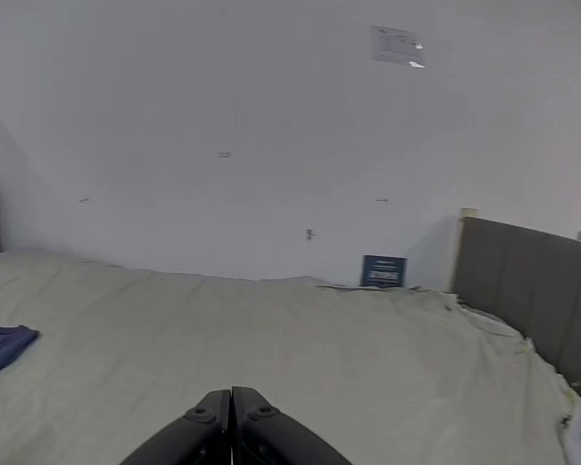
**does point 277,364 sit closer to the lens than point 66,118 does
Write 1 for yes and 0 for no.**
1

**Say the depth of point 250,13. Use cm. Reply in plain English.**
109.7cm.

**I'd like to know which is nearer the camera: point 443,70 or point 425,322. Reply in plain English.**
Looks like point 425,322.

**Where along the depth axis is point 465,430, counting from the camera? Use cm. Reply in plain English.**
About 39.3cm from the camera.

**Point 153,414: more than 70cm from the lens or not? Write 1 for yes and 0 for no.**
0

